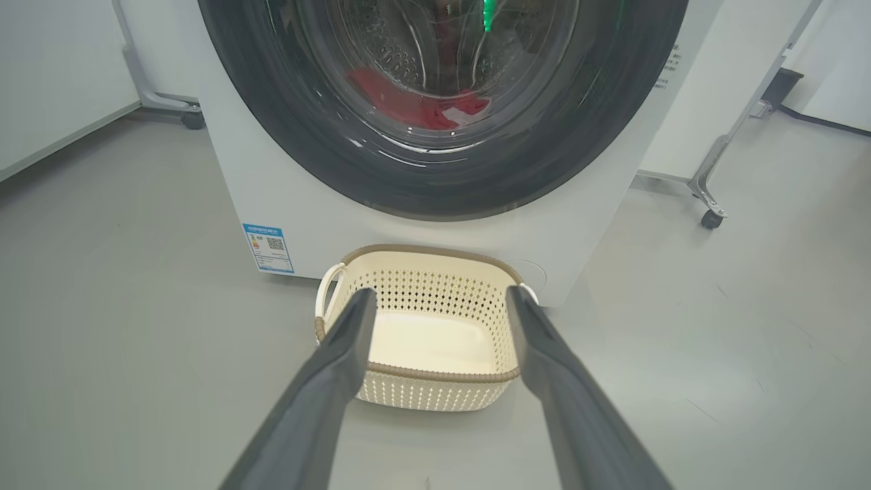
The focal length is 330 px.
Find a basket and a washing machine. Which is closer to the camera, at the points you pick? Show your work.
Basket: pixel (443, 358), depth ≈ 54.7 cm
Washing machine: pixel (437, 123), depth ≈ 43.2 cm
Comparison: 43.2 < 54.7
Answer: washing machine
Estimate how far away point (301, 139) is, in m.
0.40
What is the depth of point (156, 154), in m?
0.89
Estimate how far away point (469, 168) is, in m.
0.41
